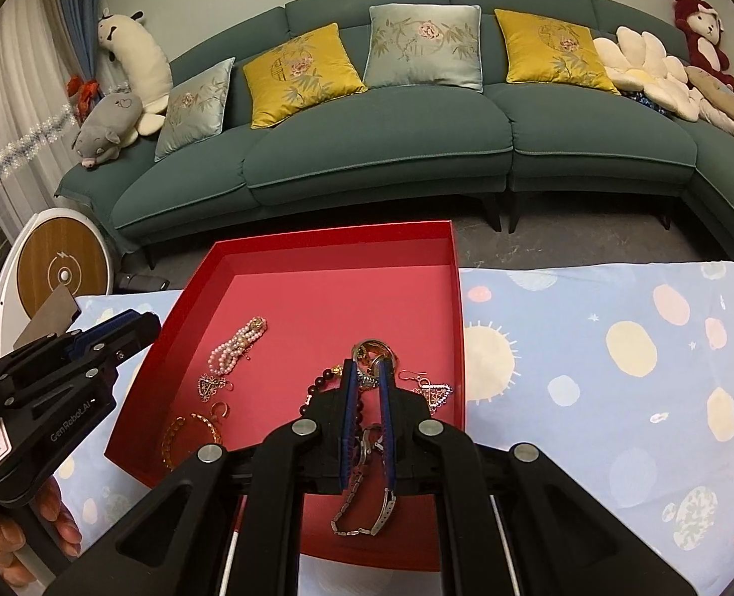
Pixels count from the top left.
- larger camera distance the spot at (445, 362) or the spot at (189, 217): The spot at (189, 217)
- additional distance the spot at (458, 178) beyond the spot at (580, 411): 0.558 m
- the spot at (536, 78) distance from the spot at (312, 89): 0.763 m
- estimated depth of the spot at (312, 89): 0.863 m
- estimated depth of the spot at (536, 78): 0.710 m
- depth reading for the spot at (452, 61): 0.762 m
